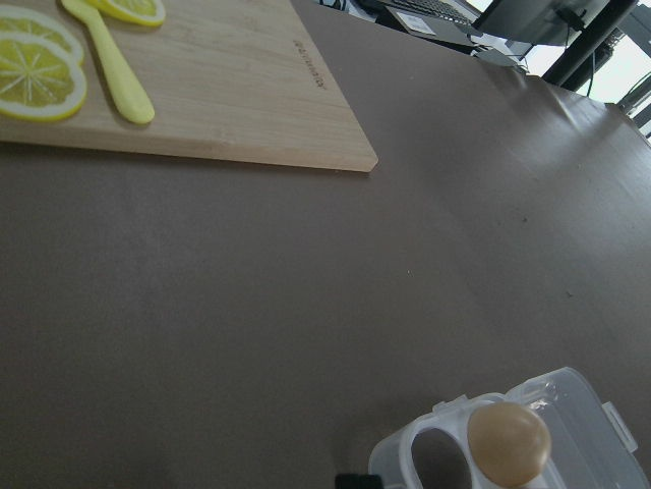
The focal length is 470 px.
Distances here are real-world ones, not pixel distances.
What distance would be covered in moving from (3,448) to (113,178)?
15.4 centimetres

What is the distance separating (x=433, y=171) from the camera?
486 mm

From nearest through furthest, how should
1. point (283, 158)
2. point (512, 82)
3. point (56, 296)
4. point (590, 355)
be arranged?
1. point (56, 296)
2. point (283, 158)
3. point (590, 355)
4. point (512, 82)

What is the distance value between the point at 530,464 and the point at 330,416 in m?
0.10

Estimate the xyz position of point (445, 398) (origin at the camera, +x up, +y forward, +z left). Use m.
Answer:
(-0.099, 0.310, -0.078)

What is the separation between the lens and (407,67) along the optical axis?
24.19 inches

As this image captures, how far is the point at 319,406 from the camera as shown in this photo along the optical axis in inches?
10.26

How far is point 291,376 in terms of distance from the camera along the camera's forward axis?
0.26 metres

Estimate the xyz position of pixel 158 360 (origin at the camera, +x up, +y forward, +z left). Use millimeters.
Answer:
(-55, 231, 82)

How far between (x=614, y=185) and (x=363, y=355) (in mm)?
673

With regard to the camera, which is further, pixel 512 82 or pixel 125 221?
pixel 512 82

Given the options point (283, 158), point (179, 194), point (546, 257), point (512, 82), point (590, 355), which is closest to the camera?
point (179, 194)

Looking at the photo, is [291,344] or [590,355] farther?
[590,355]

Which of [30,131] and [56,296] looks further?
[30,131]

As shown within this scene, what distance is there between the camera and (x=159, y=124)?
11.82 inches

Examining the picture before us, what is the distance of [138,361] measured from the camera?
0.741ft

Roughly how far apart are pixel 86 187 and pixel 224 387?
0.448 feet

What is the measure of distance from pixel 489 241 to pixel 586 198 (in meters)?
0.30

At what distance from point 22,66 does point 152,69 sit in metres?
0.09

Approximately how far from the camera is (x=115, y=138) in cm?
28.3

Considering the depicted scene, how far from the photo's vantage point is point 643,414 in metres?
0.42

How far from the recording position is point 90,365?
0.21 meters

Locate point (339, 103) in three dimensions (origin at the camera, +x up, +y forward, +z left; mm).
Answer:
(131, 433, -12)
